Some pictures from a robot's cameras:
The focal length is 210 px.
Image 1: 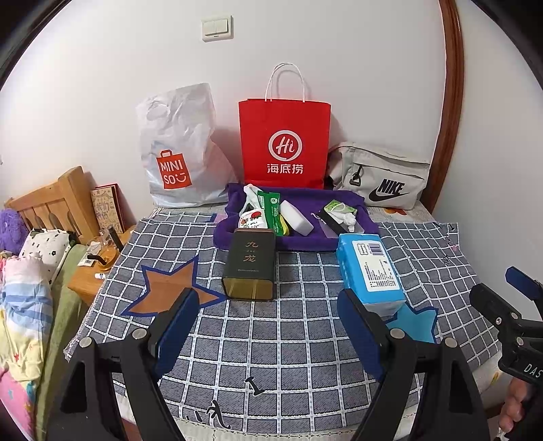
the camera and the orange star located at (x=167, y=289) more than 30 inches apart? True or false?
False.
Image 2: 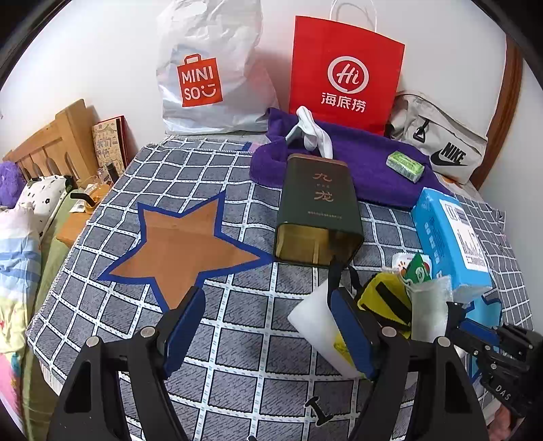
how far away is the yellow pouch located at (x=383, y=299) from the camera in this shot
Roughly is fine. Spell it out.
Six inches.
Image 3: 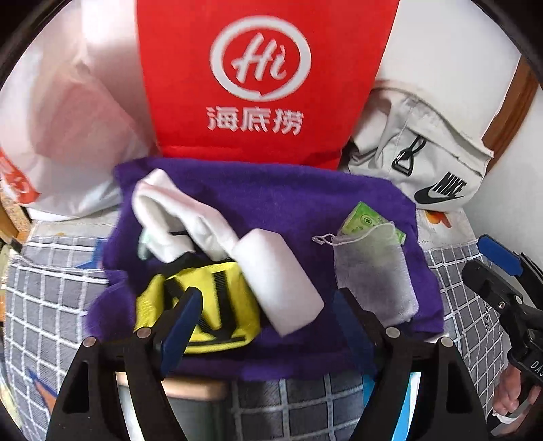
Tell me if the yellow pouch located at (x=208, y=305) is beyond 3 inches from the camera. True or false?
True.
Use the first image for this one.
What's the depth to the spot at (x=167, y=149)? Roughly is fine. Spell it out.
Sixteen inches.
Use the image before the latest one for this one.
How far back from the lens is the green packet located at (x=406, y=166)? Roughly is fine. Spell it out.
Thirteen inches.
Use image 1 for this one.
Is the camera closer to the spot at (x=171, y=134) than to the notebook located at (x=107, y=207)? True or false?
True.
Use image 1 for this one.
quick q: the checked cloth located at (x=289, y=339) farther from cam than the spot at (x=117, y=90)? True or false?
False.
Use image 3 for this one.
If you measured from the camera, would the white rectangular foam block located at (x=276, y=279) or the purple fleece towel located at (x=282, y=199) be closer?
The white rectangular foam block.
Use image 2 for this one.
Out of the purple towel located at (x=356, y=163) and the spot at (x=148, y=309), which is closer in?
The spot at (x=148, y=309).
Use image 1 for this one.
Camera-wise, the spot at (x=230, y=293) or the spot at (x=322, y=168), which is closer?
The spot at (x=230, y=293).
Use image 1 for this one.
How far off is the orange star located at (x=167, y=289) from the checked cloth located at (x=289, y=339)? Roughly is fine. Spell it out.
Nine inches.
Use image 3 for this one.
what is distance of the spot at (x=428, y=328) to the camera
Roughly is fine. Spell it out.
Six inches.
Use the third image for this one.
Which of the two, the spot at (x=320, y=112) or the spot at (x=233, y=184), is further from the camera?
The spot at (x=233, y=184).
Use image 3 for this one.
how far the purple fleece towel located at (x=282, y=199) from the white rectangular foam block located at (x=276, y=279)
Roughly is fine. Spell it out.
Five inches.
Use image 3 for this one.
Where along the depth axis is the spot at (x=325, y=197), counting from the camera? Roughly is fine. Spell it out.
Ten inches.
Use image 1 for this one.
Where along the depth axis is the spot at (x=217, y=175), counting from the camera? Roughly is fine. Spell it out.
Twenty inches.
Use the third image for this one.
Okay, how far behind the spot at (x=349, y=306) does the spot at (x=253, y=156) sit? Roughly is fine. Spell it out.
Five inches.
